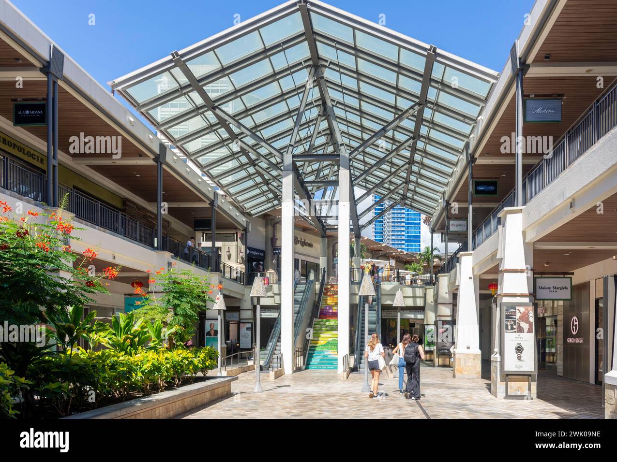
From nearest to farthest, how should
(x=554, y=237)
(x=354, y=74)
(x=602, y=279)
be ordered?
(x=554, y=237) → (x=602, y=279) → (x=354, y=74)

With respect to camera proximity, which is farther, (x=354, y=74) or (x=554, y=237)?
(x=354, y=74)

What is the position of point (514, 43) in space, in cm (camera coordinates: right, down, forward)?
(493, -449, 1616)

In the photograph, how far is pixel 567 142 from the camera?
544 inches

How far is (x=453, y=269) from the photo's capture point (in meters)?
30.5

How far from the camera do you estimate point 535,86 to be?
1720 centimetres

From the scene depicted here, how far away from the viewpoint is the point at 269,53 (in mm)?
24691

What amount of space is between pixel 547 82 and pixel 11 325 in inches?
534

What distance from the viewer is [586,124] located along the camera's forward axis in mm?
12729

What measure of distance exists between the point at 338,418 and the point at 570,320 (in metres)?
15.5

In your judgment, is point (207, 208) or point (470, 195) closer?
point (470, 195)

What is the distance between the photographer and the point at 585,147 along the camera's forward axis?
41.5 ft

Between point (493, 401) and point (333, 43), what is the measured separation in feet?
46.4

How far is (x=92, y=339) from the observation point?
12315mm

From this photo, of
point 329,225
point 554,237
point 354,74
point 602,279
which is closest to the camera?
point 554,237

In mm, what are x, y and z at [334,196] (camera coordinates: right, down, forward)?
(1767, -2351, 46558)

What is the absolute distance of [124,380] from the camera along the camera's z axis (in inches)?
431

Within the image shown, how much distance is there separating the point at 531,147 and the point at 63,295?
16.6 meters

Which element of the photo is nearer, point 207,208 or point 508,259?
point 508,259

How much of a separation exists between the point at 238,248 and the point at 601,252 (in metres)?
30.1

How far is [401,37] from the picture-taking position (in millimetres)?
21852

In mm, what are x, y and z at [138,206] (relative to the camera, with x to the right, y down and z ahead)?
(-7994, -1174, 31833)
